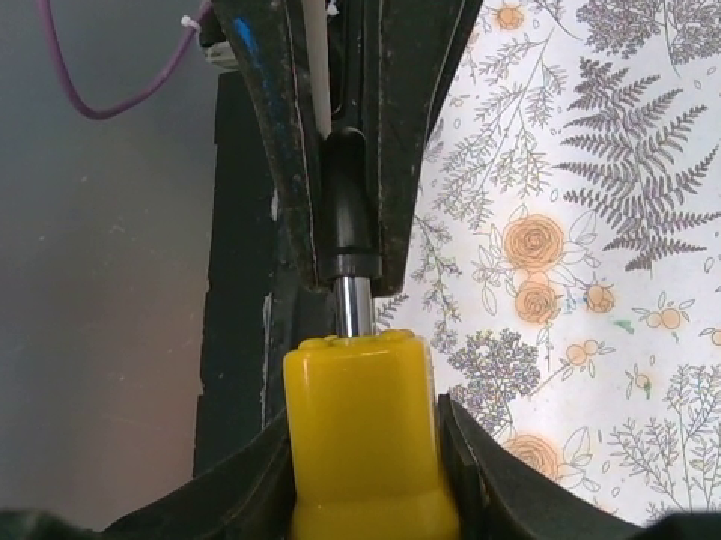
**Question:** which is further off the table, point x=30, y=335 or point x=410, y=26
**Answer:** point x=410, y=26

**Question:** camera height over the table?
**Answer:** approx. 15.4 inches

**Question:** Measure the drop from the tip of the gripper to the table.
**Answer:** approx. 9.8 inches

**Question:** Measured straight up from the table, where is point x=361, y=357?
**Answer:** approx. 12.0 inches

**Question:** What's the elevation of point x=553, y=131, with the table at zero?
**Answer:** approx. 0.0 inches

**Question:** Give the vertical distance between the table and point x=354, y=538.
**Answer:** approx. 12.0 inches

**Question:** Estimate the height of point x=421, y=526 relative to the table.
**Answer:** approx. 11.8 inches

